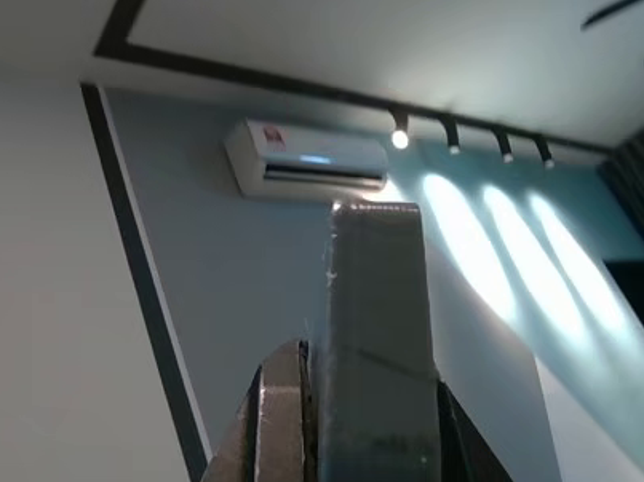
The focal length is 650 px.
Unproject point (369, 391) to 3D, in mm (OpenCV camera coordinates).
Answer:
(5, 16, 69)

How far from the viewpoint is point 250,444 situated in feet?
0.254

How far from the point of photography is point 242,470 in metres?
0.074

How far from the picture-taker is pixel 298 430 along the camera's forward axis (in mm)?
77

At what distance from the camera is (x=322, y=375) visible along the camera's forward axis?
2.96 inches

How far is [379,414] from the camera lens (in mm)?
68

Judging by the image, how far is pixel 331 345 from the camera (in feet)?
0.238

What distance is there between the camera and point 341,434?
0.066m

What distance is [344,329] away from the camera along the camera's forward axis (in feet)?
0.239

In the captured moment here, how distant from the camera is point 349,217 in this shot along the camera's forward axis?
0.082 metres
